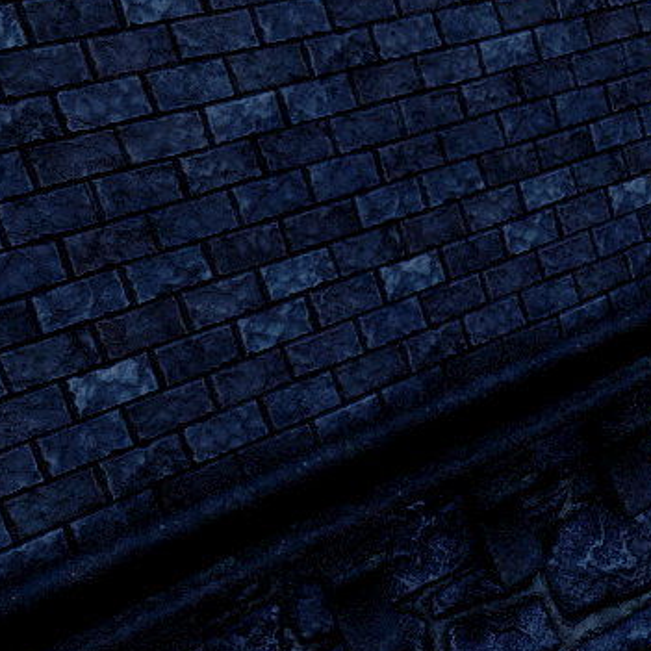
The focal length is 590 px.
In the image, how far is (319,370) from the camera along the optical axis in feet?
9.21

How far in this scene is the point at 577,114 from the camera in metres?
3.35

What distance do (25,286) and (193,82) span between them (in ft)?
3.75

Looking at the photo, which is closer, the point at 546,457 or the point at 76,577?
the point at 76,577

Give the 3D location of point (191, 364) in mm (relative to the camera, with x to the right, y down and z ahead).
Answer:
(-591, 175, 2612)

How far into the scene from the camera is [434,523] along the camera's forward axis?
140 inches

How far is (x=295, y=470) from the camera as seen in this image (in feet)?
8.84

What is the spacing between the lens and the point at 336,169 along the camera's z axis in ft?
9.40

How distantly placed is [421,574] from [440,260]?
6.16ft

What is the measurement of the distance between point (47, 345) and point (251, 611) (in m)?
1.80

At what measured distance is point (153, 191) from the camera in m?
2.58

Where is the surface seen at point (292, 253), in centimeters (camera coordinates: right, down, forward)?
(-16, -33, 278)

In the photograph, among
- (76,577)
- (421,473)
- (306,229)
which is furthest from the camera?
(421,473)

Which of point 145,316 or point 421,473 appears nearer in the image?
point 145,316

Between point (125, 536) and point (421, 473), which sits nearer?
point (125, 536)

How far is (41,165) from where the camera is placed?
96.1 inches

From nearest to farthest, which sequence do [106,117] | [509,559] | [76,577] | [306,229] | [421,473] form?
[76,577], [106,117], [306,229], [421,473], [509,559]

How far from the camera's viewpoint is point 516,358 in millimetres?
3174

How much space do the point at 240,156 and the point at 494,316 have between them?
152 centimetres

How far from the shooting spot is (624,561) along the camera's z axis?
4.01 meters

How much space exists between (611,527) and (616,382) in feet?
3.82

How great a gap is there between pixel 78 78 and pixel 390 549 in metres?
2.89

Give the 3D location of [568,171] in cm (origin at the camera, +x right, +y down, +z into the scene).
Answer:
(134, -84, 332)
